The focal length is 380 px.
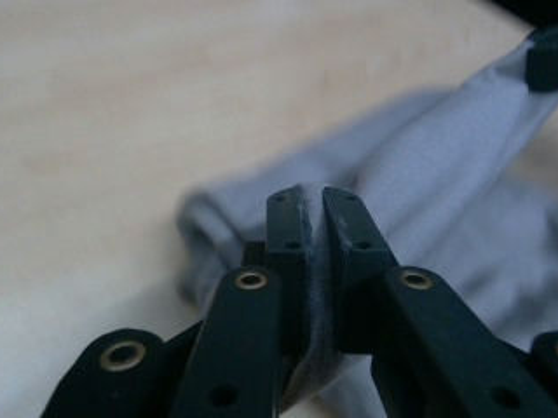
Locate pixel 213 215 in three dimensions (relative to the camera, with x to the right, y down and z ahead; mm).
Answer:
(-33, 3, 190)

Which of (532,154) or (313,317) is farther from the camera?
(532,154)

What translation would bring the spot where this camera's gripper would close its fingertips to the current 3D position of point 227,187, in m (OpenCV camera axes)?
(-0.037, -0.019, 0.092)

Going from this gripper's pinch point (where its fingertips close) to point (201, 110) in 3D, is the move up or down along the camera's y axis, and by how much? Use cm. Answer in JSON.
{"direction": "up", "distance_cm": 7.0}

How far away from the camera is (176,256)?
0.582 feet

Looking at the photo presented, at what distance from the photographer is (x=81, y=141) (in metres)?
0.207

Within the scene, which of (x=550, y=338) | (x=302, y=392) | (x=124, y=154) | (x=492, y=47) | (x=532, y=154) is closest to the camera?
(x=550, y=338)

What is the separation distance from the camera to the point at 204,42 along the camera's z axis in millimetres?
287

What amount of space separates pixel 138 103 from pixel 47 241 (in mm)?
104

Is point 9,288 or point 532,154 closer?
point 9,288

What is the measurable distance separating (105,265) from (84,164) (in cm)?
6.2

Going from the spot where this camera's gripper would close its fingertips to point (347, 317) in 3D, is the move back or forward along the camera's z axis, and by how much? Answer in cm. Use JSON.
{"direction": "back", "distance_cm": 3.5}

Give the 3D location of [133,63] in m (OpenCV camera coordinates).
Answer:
(-0.099, -0.099, 0.255)

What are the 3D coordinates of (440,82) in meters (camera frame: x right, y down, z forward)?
(0.137, -0.107, 0.322)

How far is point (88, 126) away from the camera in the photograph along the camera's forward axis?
0.703 feet

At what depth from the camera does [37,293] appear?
15.5 centimetres

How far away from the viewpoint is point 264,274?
0.073 m

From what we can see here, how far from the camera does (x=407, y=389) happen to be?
6.3cm

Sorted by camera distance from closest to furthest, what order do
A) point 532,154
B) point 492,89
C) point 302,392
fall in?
point 302,392 → point 492,89 → point 532,154

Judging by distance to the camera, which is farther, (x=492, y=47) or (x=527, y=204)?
(x=492, y=47)

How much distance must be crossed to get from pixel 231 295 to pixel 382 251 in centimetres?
3.1

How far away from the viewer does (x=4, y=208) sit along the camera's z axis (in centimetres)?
17.4

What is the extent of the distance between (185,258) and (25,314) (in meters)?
0.067

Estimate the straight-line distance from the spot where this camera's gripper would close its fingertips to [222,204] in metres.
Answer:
0.090

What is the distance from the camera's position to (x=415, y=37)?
14.33 inches

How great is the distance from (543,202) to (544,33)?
112 mm

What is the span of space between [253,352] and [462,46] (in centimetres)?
41.2
